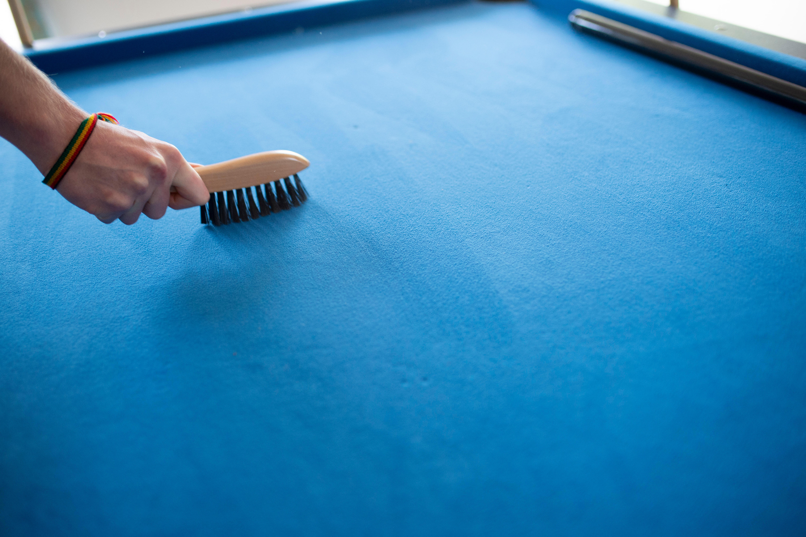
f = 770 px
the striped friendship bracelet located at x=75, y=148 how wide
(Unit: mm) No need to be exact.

11

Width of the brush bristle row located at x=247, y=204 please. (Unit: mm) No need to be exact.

30

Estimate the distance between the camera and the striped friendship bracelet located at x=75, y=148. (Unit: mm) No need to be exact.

604

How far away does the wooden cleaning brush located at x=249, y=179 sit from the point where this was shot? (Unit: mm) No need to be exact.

716

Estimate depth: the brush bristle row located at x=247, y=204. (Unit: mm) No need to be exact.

768

